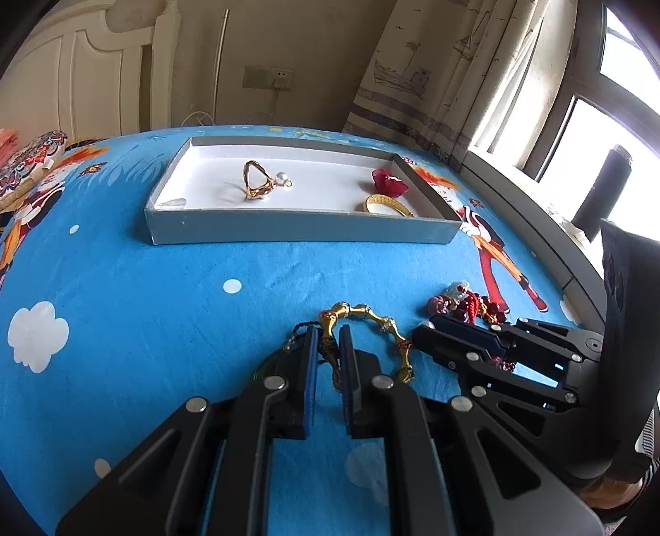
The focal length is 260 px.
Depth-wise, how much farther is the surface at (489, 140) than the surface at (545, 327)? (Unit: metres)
about 0.412 m
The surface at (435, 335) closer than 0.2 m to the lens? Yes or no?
yes
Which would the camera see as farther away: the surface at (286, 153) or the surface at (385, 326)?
the surface at (286, 153)
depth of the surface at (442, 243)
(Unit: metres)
about 0.258 m
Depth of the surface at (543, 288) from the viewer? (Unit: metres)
about 0.268 m
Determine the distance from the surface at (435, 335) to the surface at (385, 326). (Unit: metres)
about 0.035 m
